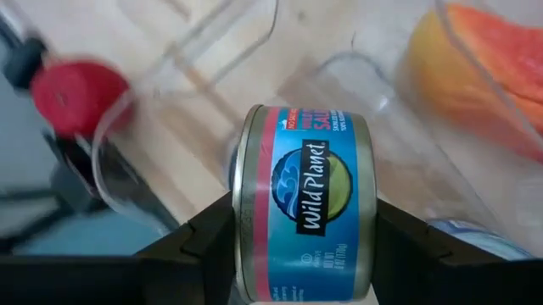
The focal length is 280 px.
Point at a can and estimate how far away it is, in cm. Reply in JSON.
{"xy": [304, 190], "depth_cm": 8.3}
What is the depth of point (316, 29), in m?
0.209
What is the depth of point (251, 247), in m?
0.085
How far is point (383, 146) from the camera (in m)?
0.199
